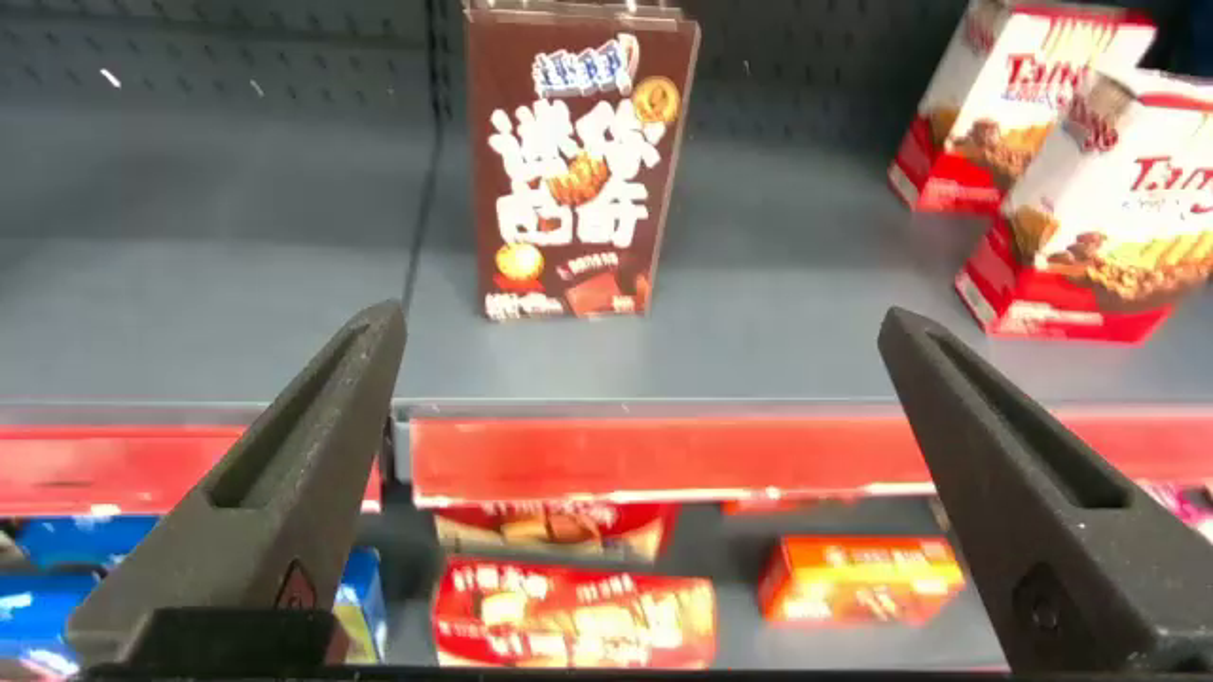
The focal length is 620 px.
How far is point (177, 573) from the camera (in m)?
0.065
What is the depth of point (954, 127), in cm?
40.8
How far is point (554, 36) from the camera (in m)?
0.226
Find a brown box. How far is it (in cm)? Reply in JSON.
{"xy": [579, 72], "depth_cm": 23.6}
